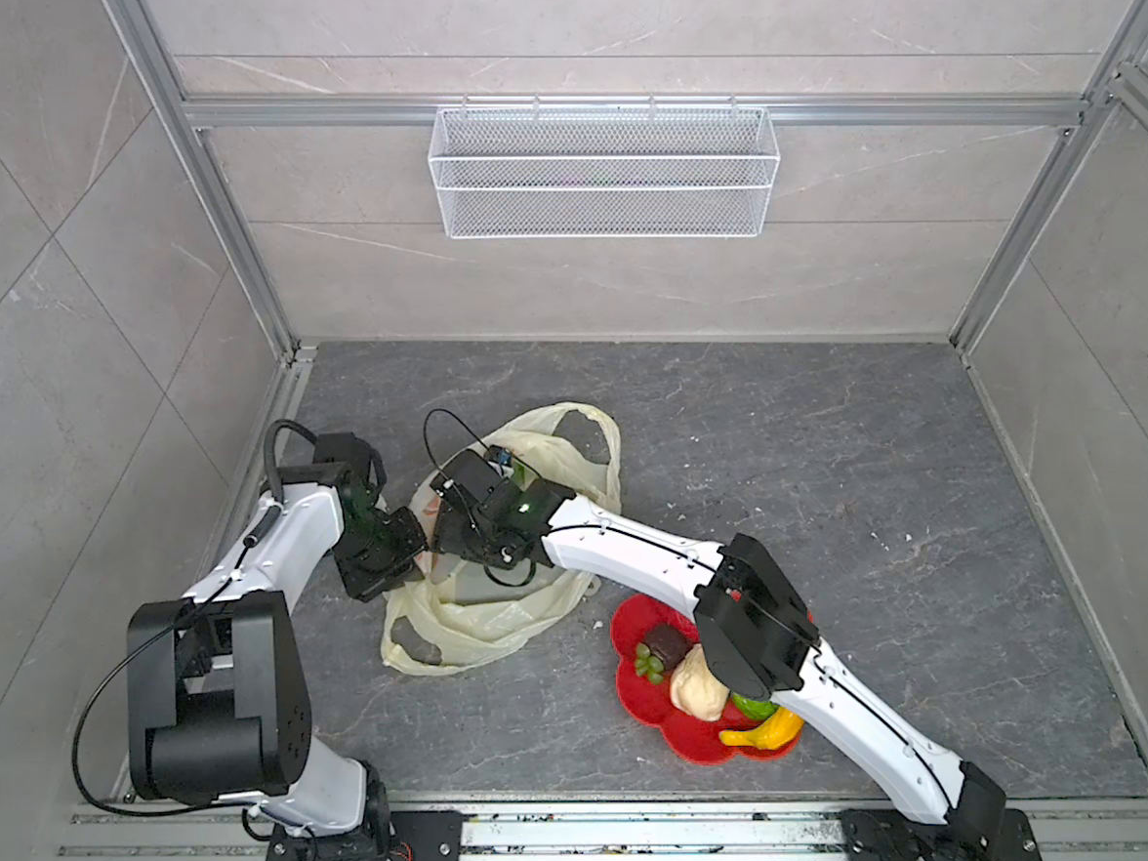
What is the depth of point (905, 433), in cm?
111.2
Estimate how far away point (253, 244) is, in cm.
110.1
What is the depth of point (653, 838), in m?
0.766
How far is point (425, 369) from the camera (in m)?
1.190
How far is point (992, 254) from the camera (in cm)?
113.1
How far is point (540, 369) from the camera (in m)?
1.188
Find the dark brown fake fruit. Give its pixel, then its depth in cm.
(670, 641), 84.0 cm
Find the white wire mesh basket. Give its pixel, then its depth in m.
(489, 183), 0.952 m
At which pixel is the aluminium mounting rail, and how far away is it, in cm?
(103, 847), 76.5 cm
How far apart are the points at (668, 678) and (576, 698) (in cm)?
11.7
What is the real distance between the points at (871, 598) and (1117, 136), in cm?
68.0
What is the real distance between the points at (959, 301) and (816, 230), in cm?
31.8
